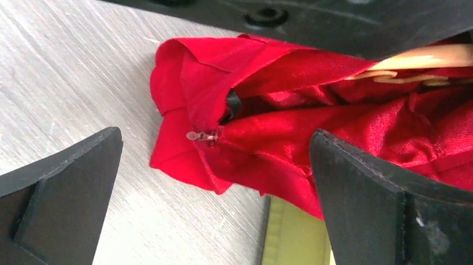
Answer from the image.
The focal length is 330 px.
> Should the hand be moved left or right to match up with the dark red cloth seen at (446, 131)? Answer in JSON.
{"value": "right"}
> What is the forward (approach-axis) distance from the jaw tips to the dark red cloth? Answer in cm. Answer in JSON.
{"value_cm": 3.0}
